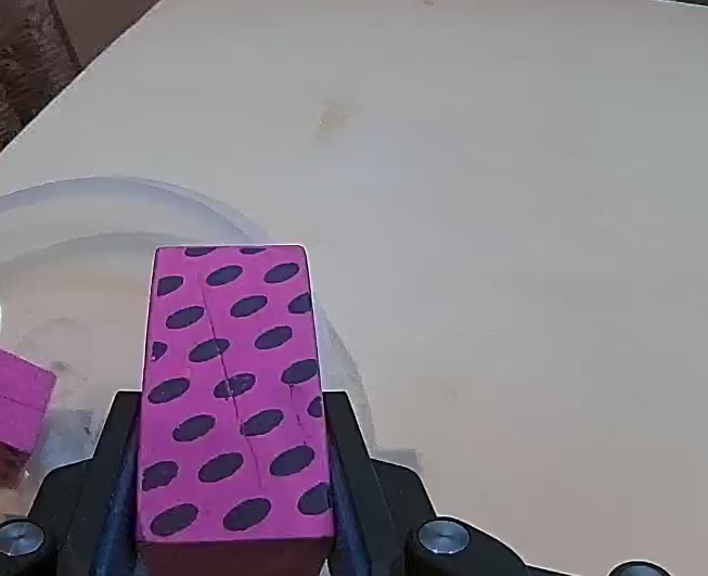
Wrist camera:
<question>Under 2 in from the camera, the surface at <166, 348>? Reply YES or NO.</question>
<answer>NO</answer>
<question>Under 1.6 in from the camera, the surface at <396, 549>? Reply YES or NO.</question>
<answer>NO</answer>
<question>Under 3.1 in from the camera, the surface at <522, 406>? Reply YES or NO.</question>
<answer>NO</answer>
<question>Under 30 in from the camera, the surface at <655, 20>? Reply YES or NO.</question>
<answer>YES</answer>
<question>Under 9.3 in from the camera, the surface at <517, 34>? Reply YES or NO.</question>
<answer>NO</answer>
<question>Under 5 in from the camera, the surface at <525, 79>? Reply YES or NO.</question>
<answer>NO</answer>
